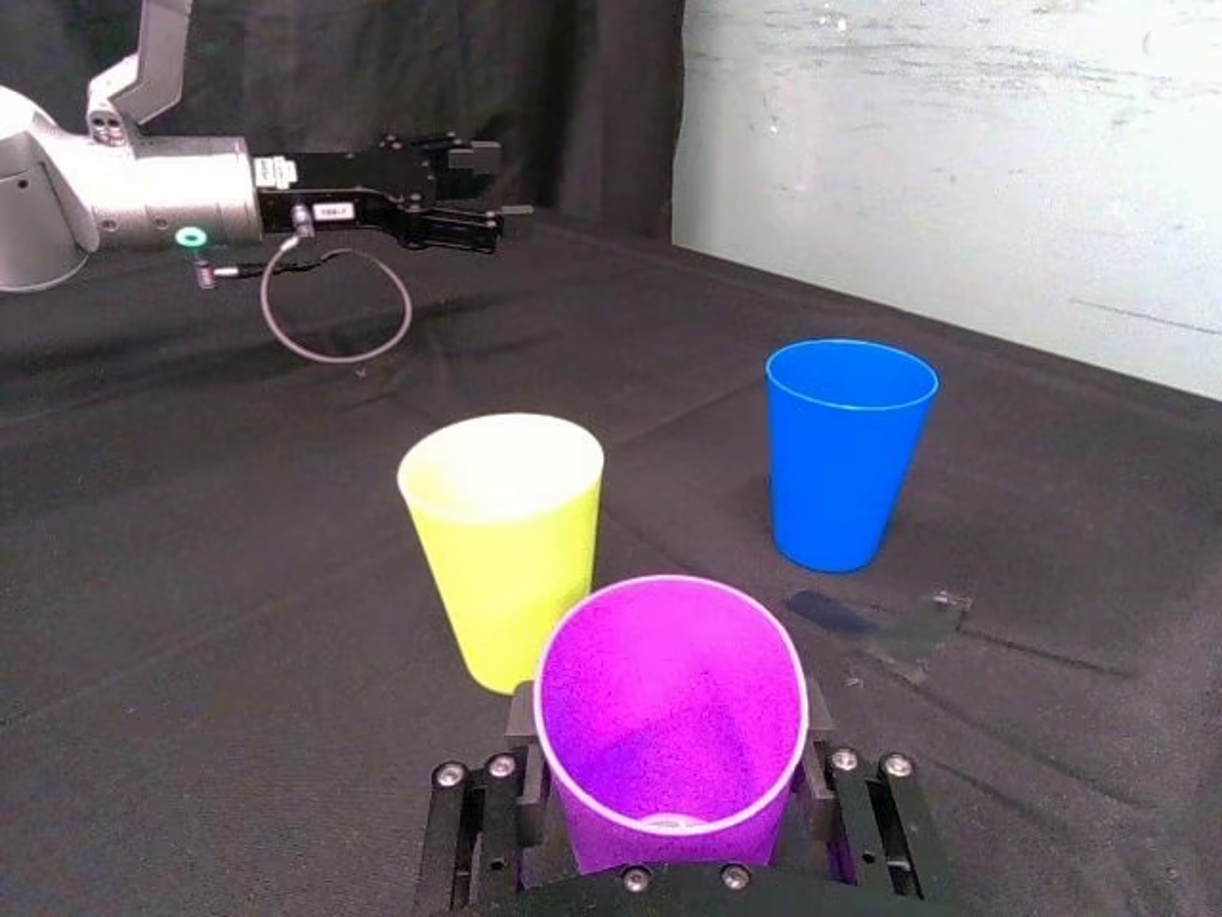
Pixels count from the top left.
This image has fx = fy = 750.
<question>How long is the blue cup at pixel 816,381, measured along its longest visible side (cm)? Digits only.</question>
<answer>9</answer>
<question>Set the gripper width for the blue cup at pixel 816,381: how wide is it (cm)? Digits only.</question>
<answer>5</answer>
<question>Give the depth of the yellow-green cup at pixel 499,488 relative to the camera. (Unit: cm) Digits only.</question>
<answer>26</answer>
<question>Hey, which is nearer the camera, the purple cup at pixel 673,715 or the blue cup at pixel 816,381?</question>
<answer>purple cup</answer>
